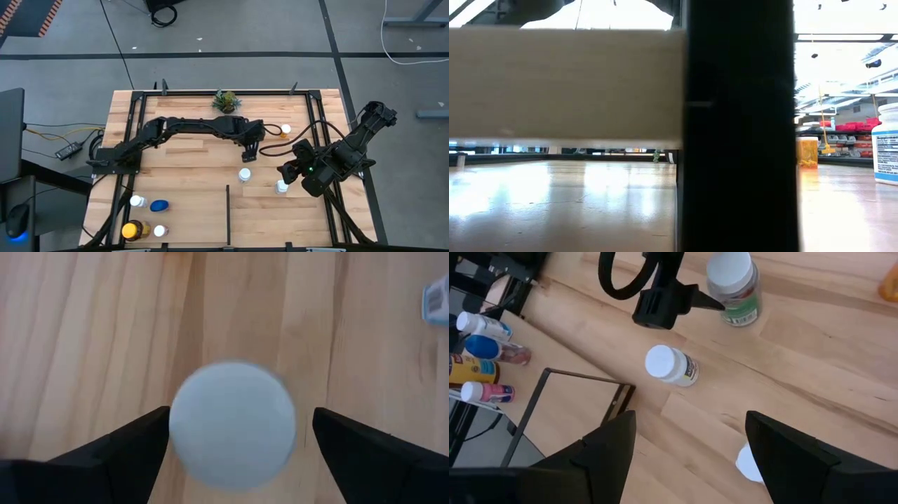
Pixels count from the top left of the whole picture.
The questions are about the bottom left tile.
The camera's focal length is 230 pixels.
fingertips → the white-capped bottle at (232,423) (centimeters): 2.6
